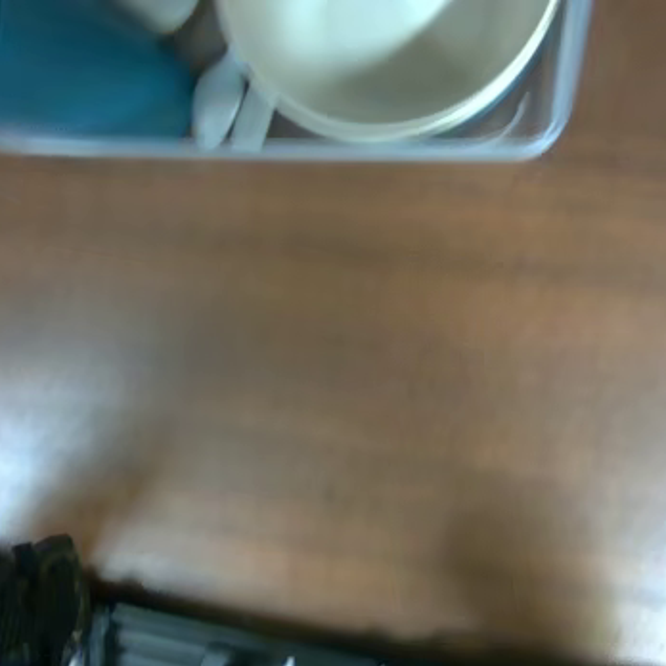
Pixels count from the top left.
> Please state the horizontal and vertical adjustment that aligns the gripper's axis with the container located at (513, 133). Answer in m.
The gripper should go 0.073 m right and 0.033 m up.
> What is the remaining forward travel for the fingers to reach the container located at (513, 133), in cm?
I'd say 30.3 cm.
